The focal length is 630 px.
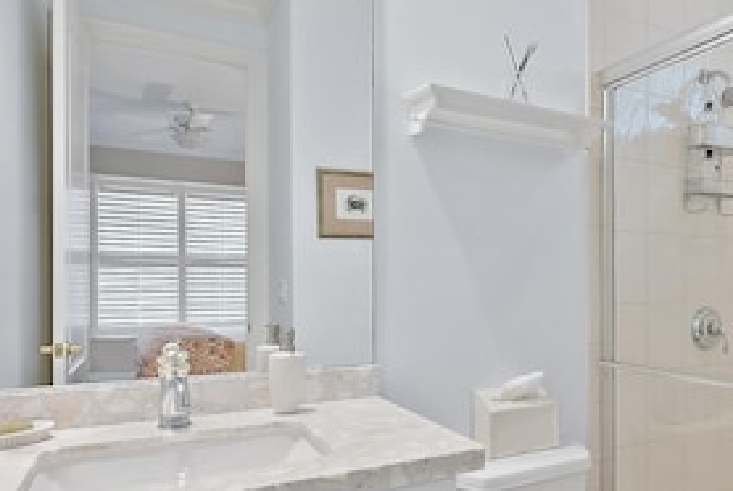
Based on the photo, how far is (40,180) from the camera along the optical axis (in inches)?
55.3

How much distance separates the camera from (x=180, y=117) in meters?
1.46

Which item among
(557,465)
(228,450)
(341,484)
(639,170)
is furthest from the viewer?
(639,170)

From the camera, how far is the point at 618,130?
1.89 metres

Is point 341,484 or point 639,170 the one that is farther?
point 639,170

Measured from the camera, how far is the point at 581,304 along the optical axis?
184 cm

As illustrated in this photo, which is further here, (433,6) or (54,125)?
(433,6)

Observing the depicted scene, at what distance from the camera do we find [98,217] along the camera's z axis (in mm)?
1402

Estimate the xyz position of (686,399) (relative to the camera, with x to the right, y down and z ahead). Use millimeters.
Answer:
(985, 473, 1732)

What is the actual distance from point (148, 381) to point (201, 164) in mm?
466

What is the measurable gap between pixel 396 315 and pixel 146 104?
0.72 meters

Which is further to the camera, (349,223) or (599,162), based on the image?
(599,162)

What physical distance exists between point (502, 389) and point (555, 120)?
2.50 feet

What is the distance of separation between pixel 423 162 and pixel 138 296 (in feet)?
2.41

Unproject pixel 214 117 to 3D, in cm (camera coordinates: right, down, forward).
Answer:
(-30, -27, 148)

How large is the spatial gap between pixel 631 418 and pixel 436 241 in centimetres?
85

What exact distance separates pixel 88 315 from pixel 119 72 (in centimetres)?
49

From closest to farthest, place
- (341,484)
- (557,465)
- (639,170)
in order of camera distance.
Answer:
(341,484) → (557,465) → (639,170)

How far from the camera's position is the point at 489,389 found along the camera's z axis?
1675 millimetres

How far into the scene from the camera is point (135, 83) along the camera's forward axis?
1.45 m

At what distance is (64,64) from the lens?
4.73 ft

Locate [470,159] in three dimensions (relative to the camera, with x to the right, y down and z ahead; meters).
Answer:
(0.30, -0.23, 1.73)

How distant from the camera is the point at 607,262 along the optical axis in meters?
1.88
